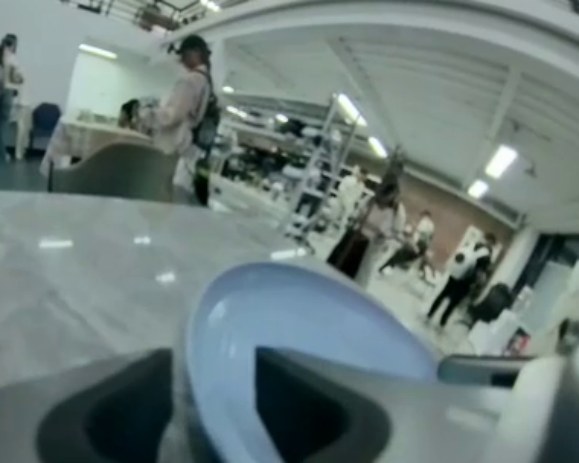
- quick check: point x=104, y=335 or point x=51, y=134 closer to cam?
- point x=104, y=335
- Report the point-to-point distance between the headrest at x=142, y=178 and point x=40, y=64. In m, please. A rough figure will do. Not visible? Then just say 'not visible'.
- not visible
